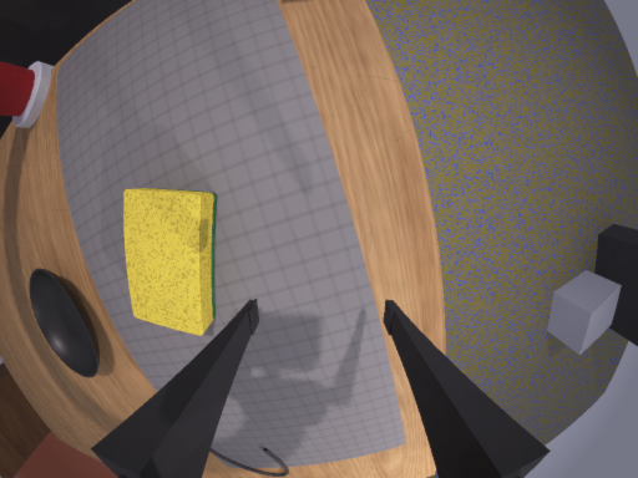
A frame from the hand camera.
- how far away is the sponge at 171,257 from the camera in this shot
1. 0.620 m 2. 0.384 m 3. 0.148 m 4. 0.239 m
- 3. 0.148 m
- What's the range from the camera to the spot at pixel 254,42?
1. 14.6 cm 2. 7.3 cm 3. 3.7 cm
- 1. 14.6 cm
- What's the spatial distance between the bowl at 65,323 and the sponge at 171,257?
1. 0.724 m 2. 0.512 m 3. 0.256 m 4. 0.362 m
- 3. 0.256 m
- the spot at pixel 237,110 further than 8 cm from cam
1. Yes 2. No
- 1. Yes
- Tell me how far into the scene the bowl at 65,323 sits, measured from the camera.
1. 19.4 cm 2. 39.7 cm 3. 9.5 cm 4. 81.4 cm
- 1. 19.4 cm
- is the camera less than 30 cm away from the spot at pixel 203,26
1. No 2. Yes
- 2. Yes
